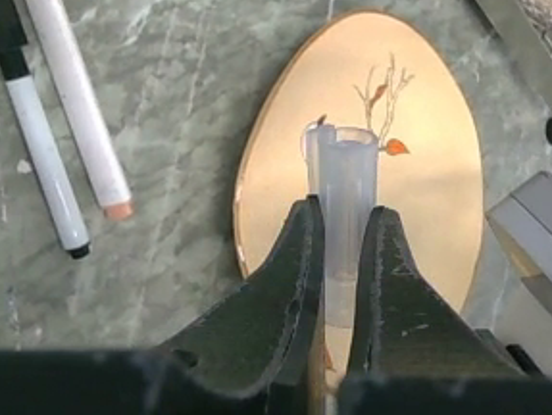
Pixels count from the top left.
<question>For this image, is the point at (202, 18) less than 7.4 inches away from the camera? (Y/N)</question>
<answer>N.</answer>
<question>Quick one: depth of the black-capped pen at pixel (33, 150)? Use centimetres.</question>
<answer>28.8 centimetres.</answer>
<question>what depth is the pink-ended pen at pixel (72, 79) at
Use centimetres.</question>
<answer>29.4 centimetres.</answer>
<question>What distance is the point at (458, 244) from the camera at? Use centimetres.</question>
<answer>45.8 centimetres.</answer>
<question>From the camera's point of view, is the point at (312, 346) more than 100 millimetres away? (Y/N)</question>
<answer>N.</answer>
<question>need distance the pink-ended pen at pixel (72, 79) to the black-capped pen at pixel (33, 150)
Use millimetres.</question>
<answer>30 millimetres.</answer>
